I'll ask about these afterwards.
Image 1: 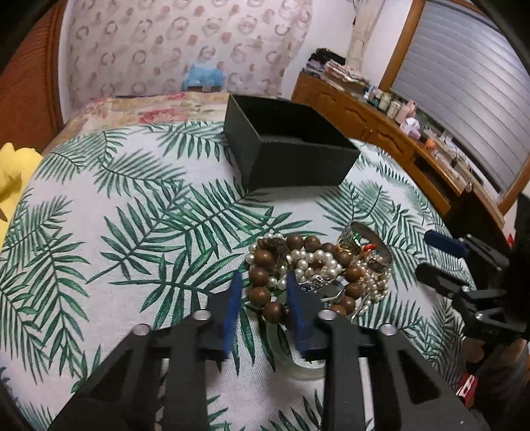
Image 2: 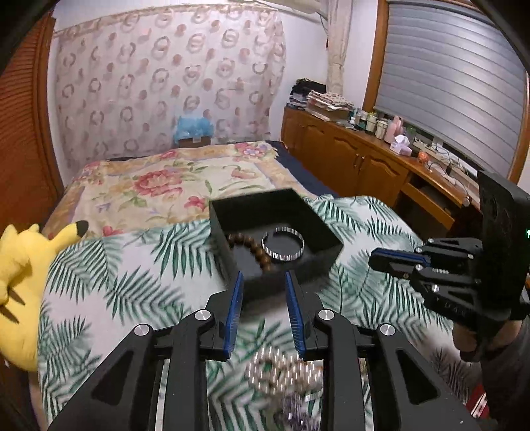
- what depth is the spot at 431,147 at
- ~109.6 centimetres
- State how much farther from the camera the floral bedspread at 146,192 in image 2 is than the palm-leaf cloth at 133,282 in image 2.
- ~63.1 centimetres
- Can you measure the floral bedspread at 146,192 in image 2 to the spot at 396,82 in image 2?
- ~205.8 centimetres
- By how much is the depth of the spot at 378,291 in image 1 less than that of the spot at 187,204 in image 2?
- 63.7 centimetres
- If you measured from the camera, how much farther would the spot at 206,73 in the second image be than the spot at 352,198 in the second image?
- ~103.0 centimetres
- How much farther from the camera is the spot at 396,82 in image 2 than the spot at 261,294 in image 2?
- ~94.9 centimetres
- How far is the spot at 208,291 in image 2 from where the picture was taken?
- ~22.2 centimetres
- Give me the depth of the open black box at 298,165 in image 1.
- ~19.3 centimetres
